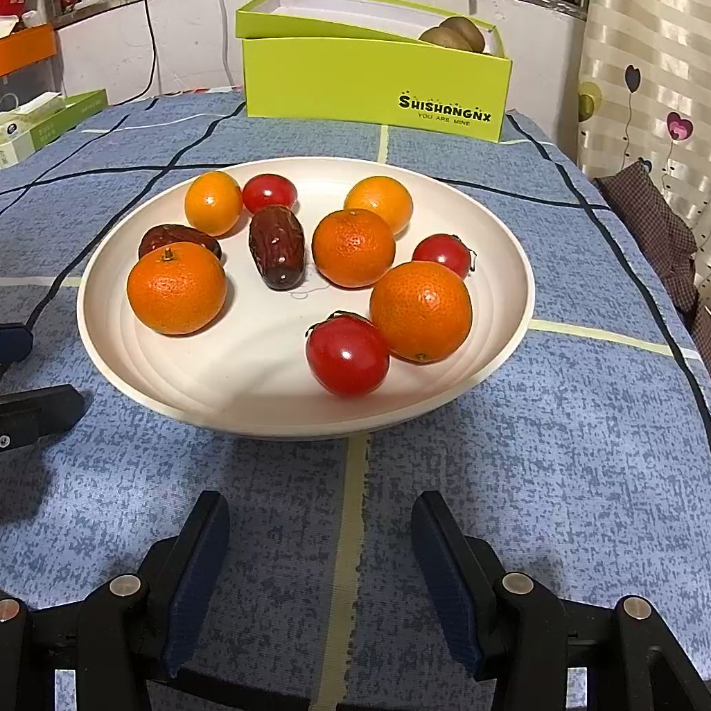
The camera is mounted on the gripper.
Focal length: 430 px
[request] Is the orange seen at (421, 309) to the left or right of the white plate seen at (240, 375) in the image?
Options: right | left
[reply] right
[request] If a person carried the orange seen at (421, 309) to the lime-green box seen at (321, 53), would they be moving it farther from the camera or closer to the camera?
Options: closer | farther
[reply] farther
[request] Assess: is the tomato seen at (348, 353) too wide for a finger spread of 60 millimetres?
Options: No | Yes
[reply] No
[request] Compared with the white plate seen at (240, 375), is the lime-green box seen at (321, 53) closer to the camera or farther from it?
Options: closer | farther
[reply] farther
[request] From the camera's view, to reach the tomato seen at (348, 353), which way must the white plate seen at (240, 375) travel horizontally?
Options: right | left
[reply] right
[request] Relative to the photo, should the lime-green box seen at (321, 53) be pushed down or up so it arrives at the tomato seen at (348, 353)?
Options: down | up
[reply] down
[request] With the white plate seen at (240, 375) as the fixed target, is the lime-green box seen at (321, 53) moved down or up in the image?
Options: down | up
[reply] down
[request] When the orange seen at (421, 309) is moved to the lime-green box seen at (321, 53), is the motion up or down in the image?
Options: down | up
[reply] up
